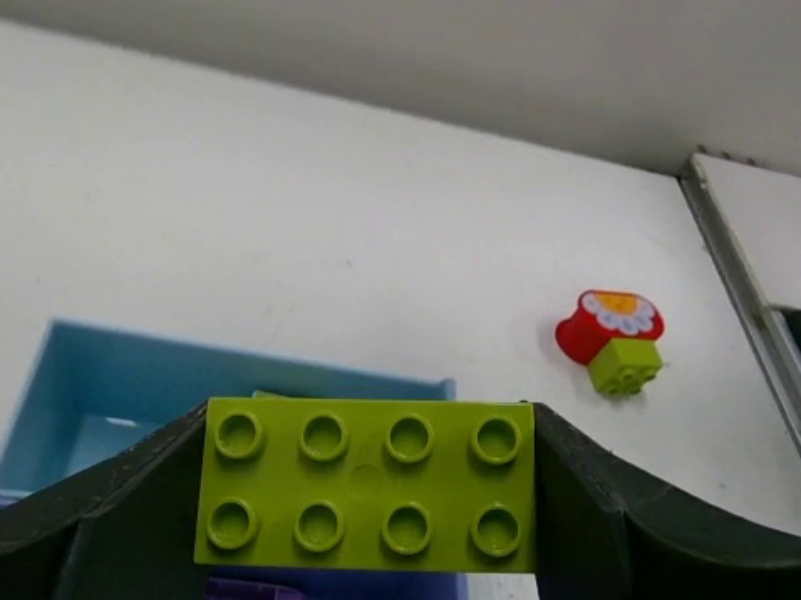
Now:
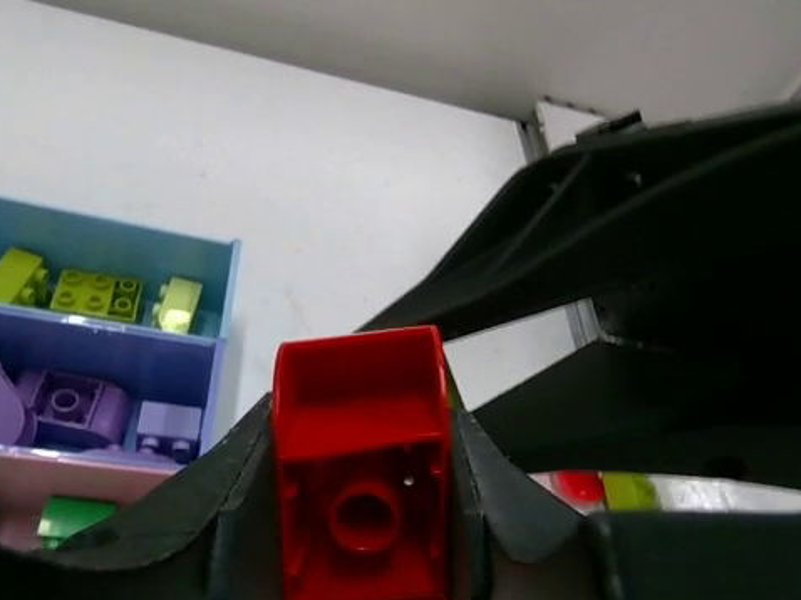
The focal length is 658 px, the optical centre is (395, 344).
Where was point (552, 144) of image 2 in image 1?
[719, 203]
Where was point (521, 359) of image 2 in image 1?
[750, 496]
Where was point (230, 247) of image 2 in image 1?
[441, 388]
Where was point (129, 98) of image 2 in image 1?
[253, 166]
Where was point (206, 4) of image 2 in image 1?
[327, 48]
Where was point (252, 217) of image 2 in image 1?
[412, 317]
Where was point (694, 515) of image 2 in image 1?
on the gripper
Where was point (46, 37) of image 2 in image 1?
[152, 94]
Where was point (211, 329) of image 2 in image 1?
hidden
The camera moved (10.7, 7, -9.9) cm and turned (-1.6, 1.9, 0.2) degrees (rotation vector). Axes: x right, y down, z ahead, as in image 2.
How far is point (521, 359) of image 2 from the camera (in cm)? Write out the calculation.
Match in image 1: (750, 496)
Lens distortion: small
Corrected for the turn = (750, 496) rotated by (1.6, -1.9, -0.2) degrees = (721, 473)
Disparity in x = 721 - 521 = 200 px
Pixels from centre = 721 - 395 = 326 px
Depth = (focal length * move right - pixels from centre * move ahead) / disparity = (658 * 10.7 - 326 * (-9.9)) / 200 = (7040.6 - (-3227.4)) / 200 = 10268 / 200 = 51.3 cm
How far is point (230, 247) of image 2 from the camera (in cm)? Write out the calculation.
Match in image 1: (441, 388)
Lens distortion: small
Corrected for the turn = (441, 388) rotated by (1.6, -1.9, -0.2) degrees = (419, 369)
Disparity in x = 419 - 230 = 189 px
Pixels from centre = 419 - 395 = 24 px
Depth = (focal length * move right - pixels from centre * move ahead) / disparity = (658 * 10.7 - 24 * (-9.9)) / 189 = (7040.6 - (-237.6)) / 189 = 7278.2 / 189 = 38.5 cm
